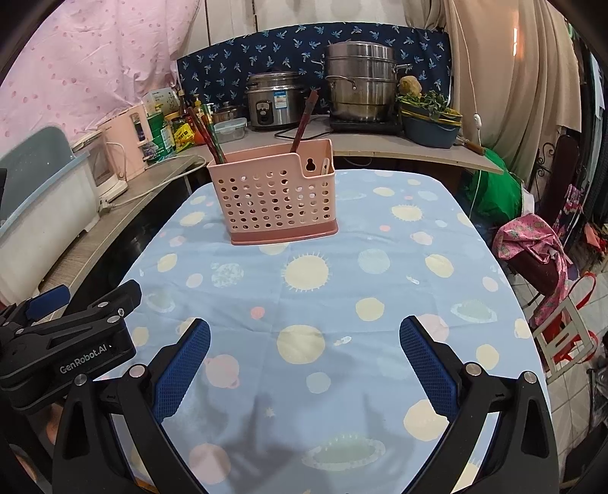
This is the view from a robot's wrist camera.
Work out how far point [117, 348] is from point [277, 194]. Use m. 0.294 m
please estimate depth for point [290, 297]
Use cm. 30.3 cm
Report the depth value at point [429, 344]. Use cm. 8.4 cm
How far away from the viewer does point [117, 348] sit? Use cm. 7.9 cm
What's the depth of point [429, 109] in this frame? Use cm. 55.6 cm
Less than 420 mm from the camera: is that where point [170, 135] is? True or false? false
